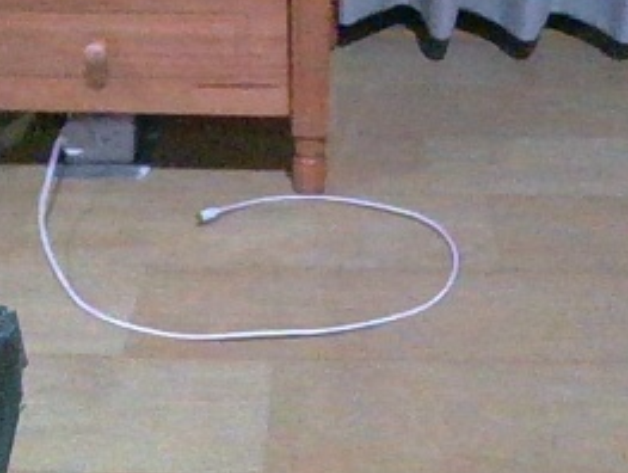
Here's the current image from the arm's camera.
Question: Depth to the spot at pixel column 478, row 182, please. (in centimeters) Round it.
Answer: 107cm.

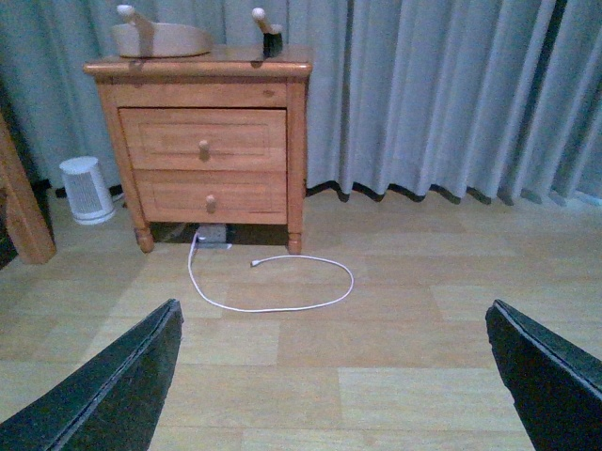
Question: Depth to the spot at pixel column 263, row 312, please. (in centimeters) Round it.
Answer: 87cm.

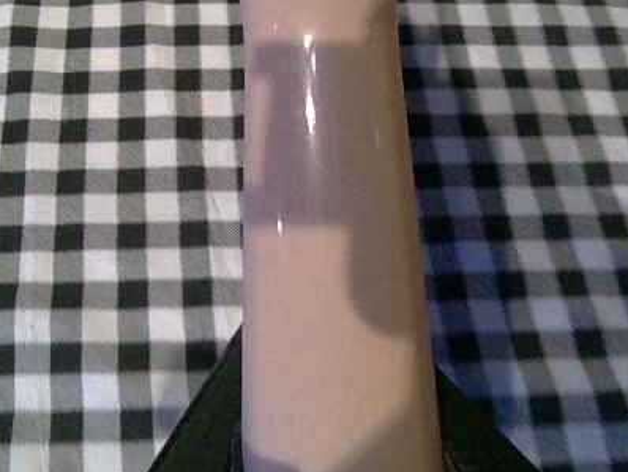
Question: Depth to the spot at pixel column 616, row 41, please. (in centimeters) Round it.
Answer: 26cm.

